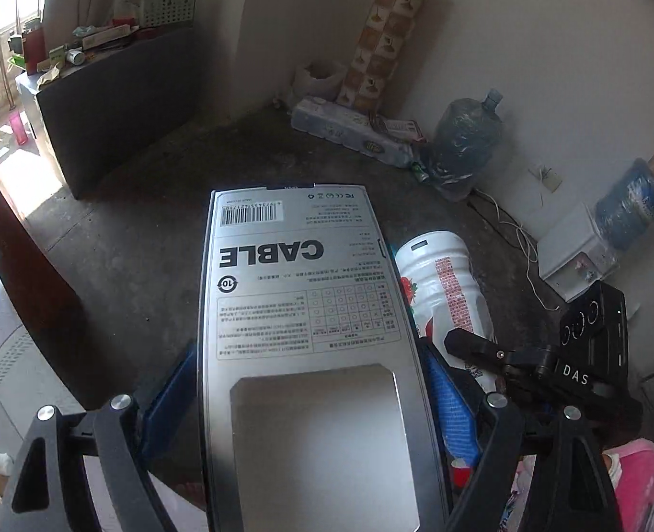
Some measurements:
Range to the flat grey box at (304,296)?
Around 106 millimeters.

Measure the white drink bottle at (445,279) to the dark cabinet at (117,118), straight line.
About 966 millimeters, straight-line.

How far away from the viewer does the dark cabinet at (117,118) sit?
Close to 650 millimeters.

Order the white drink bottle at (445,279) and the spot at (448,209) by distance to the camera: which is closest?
the white drink bottle at (445,279)

